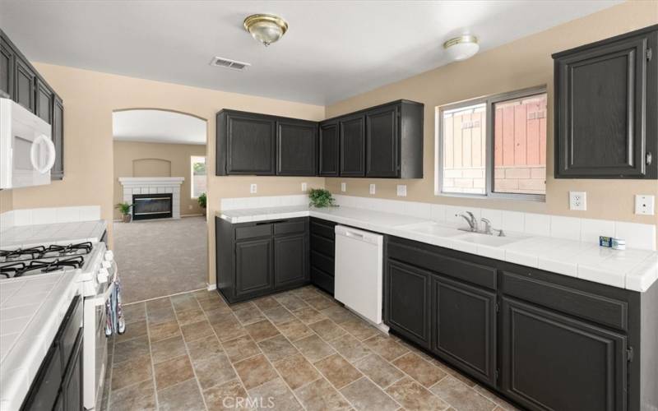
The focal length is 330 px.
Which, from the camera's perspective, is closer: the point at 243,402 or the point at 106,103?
the point at 243,402

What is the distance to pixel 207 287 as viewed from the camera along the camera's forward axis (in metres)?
3.99

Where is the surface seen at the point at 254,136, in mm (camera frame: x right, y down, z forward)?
(-878, -820, 3834)

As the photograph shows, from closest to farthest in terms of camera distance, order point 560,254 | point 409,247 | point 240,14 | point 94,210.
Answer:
point 560,254 < point 240,14 < point 409,247 < point 94,210

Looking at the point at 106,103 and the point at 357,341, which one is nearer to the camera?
the point at 357,341

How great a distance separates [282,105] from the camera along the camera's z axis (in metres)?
4.46

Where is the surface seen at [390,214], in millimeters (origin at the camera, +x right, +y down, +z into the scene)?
(687, 97, 3645)

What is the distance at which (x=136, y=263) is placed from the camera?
5.16 meters

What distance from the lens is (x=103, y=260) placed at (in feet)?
6.63

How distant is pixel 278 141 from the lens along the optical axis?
403cm

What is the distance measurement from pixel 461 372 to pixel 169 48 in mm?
3381

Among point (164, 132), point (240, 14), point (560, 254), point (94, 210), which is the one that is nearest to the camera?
point (560, 254)

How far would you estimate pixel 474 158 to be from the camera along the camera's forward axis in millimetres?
2963

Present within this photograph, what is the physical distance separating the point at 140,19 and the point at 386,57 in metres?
1.93

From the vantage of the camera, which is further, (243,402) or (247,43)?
(247,43)

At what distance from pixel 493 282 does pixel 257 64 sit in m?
2.70

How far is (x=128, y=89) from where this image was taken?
11.2ft

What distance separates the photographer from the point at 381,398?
205 cm

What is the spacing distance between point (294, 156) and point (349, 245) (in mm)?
1575

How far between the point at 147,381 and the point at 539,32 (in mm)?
3697

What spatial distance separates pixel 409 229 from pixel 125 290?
3.46 metres

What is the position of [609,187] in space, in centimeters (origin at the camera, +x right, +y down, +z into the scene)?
(177, -12, 205)

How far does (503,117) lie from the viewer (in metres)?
2.71
